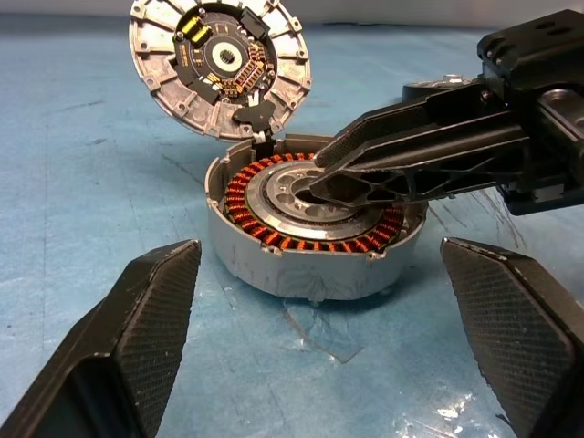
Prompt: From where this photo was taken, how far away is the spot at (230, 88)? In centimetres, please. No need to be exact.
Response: 19

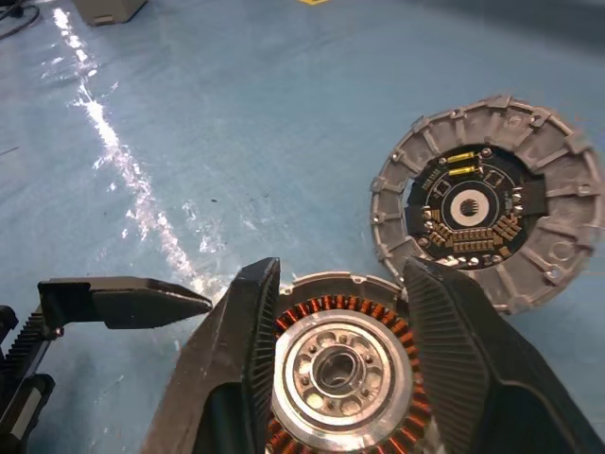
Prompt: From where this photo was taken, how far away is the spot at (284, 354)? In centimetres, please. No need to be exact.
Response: 16

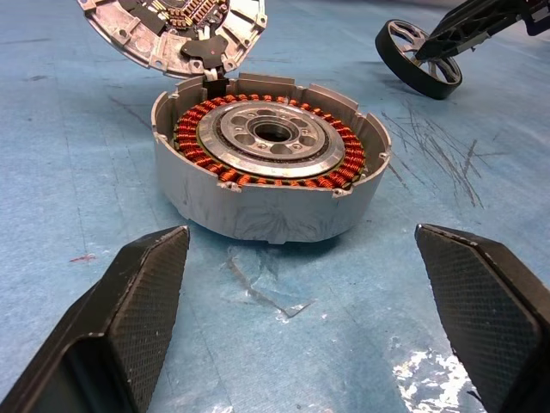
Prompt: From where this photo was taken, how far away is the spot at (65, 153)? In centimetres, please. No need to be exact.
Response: 15

